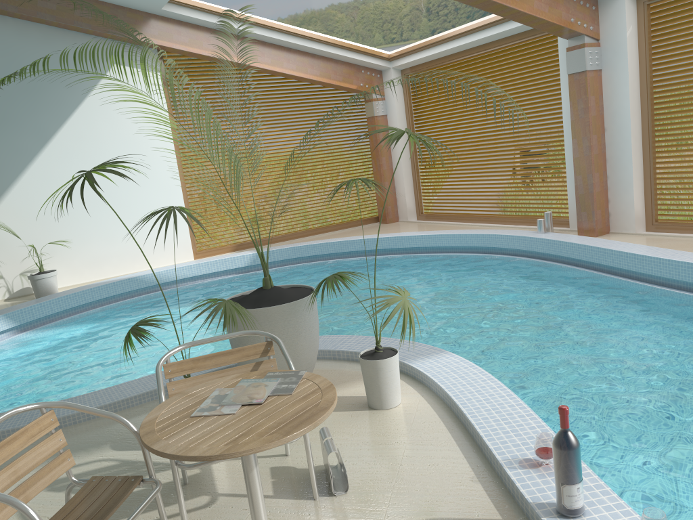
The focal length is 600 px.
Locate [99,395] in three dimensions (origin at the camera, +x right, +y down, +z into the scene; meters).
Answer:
(-1.78, 0.98, 4.32)

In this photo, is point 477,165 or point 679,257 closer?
point 679,257

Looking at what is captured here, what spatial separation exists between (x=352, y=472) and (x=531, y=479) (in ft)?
2.86

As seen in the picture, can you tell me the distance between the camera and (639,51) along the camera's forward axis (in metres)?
7.64

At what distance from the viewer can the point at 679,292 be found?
6.08 meters

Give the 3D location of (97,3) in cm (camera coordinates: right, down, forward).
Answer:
(-386, -396, 928)

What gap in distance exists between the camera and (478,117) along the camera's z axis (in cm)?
1066

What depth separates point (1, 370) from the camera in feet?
21.3

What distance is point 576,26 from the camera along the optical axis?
24.9ft

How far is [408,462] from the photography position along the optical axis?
3.02 meters

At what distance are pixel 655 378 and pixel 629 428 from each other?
0.80 metres

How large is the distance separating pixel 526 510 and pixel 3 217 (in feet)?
30.0

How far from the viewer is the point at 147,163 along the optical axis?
33.4 feet

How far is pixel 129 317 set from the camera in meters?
8.15

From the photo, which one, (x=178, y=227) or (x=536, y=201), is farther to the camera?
(x=536, y=201)

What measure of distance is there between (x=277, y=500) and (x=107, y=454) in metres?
1.30

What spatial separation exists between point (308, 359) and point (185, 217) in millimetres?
1477

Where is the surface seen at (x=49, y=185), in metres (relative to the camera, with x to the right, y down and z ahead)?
(-4.68, -1.18, 9.45)

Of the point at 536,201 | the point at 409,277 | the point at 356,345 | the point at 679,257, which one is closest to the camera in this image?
the point at 356,345

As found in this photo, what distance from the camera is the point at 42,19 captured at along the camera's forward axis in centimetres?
895

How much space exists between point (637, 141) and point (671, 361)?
14.2ft

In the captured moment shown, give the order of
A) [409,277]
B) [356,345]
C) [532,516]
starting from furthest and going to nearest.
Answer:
[409,277]
[356,345]
[532,516]
